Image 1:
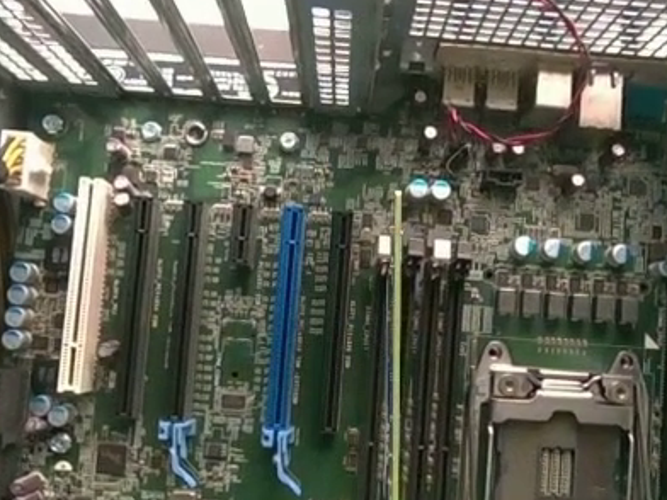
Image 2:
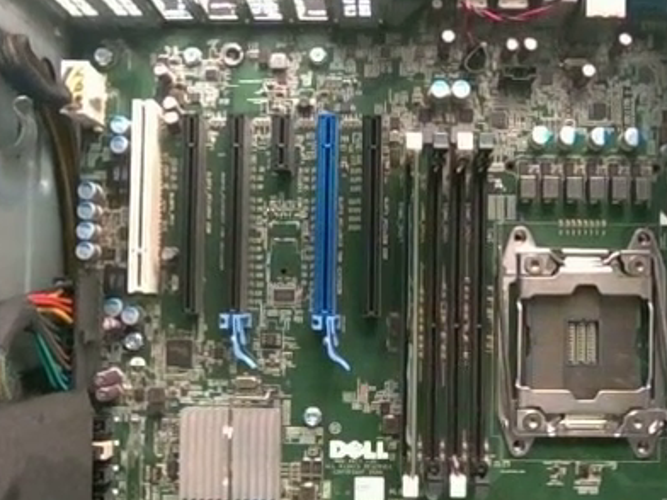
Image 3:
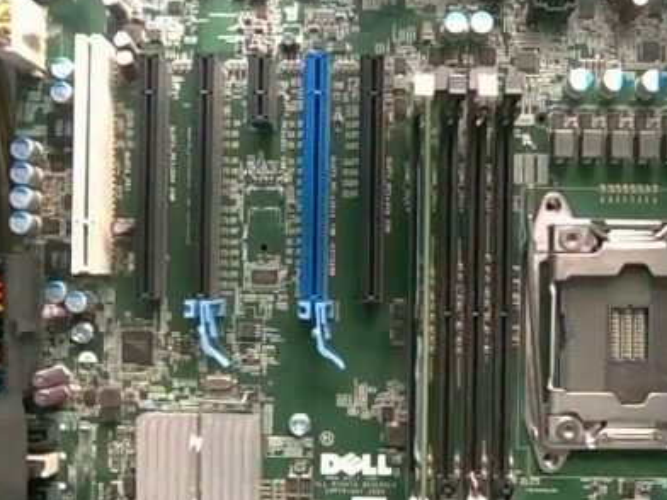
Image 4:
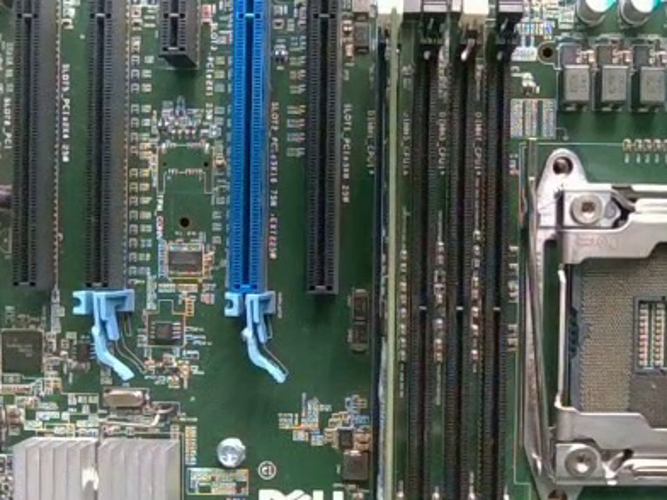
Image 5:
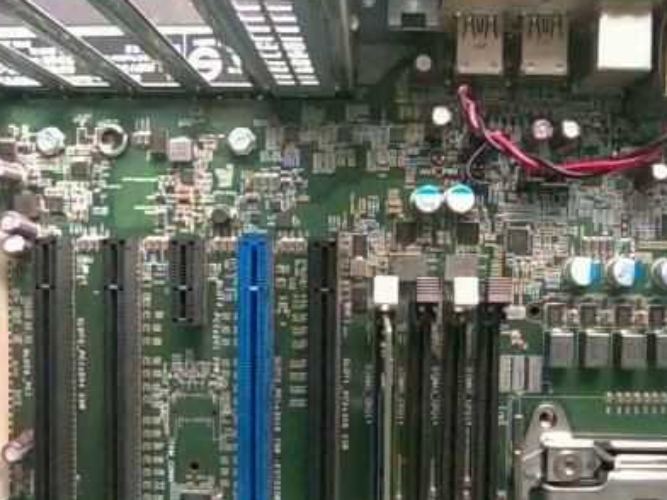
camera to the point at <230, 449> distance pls Depth: 20.8 centimetres.
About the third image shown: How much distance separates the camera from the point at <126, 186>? 26.2 centimetres from the camera.
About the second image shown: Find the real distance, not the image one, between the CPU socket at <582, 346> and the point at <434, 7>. Close to 16.9 centimetres.
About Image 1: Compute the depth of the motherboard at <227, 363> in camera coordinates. It's roughly 27.8 centimetres from the lens.
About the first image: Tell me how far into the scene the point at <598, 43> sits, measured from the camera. Around 24.7 centimetres.
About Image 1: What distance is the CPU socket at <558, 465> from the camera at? Somewhere near 26.9 centimetres.
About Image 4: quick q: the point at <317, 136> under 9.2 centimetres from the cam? no
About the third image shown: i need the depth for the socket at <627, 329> The socket at <627, 329> sits about 24.6 centimetres away.
